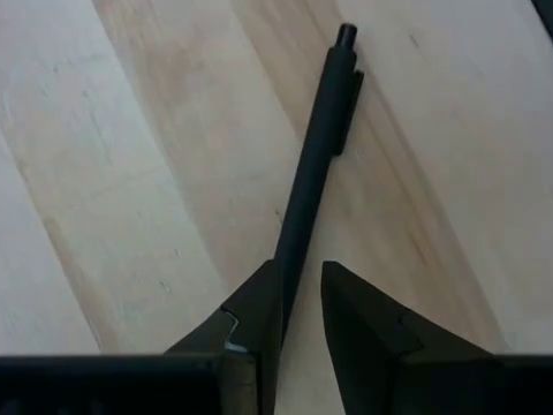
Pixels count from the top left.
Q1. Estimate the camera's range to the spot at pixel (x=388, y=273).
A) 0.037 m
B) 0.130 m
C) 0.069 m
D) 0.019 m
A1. B

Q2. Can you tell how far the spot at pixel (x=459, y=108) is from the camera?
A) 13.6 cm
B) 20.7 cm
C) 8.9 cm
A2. A

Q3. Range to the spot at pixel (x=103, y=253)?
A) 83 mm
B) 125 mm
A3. B

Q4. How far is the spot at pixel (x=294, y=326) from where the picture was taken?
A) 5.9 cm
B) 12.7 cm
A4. B

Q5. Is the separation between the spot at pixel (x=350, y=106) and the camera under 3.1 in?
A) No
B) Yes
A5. A

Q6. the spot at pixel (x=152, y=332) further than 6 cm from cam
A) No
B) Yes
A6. B

